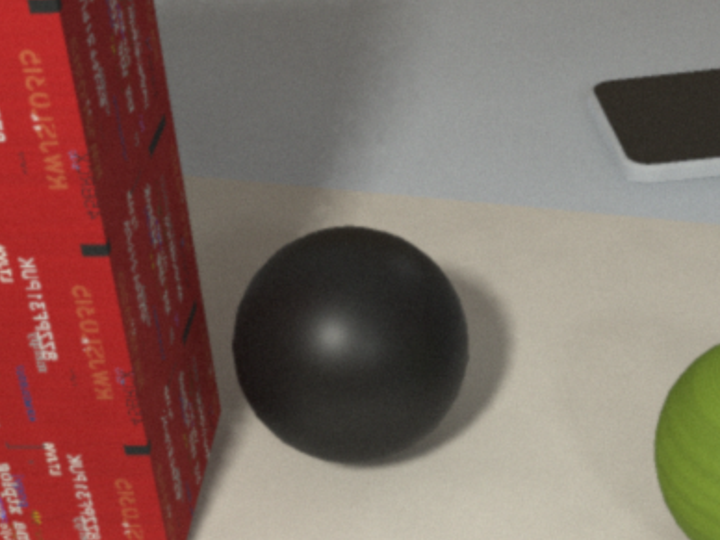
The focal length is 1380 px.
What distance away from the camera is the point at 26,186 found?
300 millimetres

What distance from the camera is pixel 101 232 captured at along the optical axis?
305mm

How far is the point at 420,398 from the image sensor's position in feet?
1.212

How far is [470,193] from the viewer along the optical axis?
52.0cm

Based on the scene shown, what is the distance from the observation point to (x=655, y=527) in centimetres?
37.4

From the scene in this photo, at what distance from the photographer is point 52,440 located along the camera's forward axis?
1.123ft
